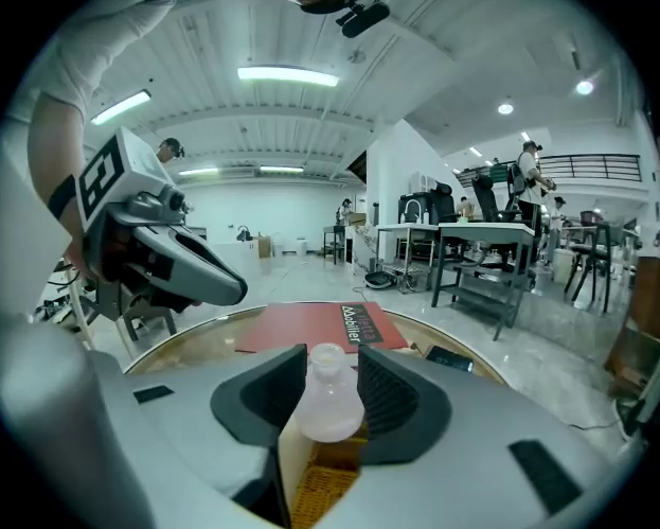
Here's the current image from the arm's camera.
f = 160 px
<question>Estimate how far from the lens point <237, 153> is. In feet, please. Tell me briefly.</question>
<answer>About 10 feet.</answer>
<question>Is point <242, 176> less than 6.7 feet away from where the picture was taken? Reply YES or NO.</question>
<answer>NO.</answer>
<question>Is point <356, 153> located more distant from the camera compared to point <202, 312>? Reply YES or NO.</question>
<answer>YES.</answer>
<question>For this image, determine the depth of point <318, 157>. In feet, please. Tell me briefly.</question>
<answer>Approximately 12 feet.</answer>
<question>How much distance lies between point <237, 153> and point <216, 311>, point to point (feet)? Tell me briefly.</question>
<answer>approx 13 feet</answer>
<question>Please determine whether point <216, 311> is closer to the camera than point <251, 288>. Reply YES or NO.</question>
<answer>YES.</answer>
